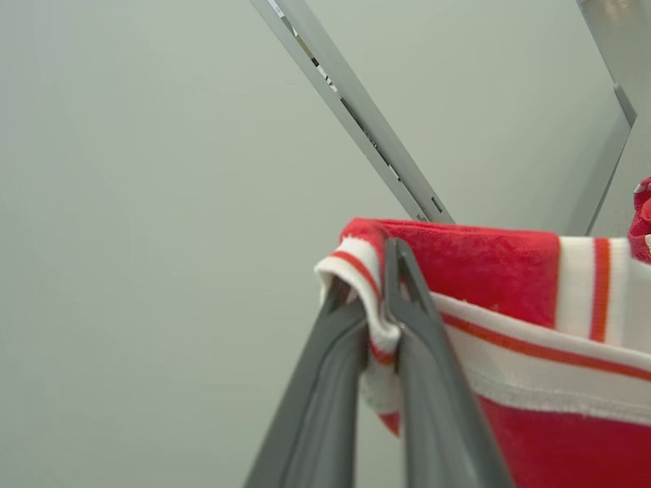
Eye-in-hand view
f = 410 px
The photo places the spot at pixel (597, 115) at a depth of 42.5 inches.
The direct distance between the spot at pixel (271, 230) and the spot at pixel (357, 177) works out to 7.3 inches.
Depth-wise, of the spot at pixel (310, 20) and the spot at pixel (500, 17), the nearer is the spot at pixel (310, 20).
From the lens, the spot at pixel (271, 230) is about 23.7 inches away.
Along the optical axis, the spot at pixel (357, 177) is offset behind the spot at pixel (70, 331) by 9.2 inches.
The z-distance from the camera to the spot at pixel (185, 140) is 21.5 inches.
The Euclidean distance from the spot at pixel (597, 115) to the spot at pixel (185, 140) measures 43.6 inches.
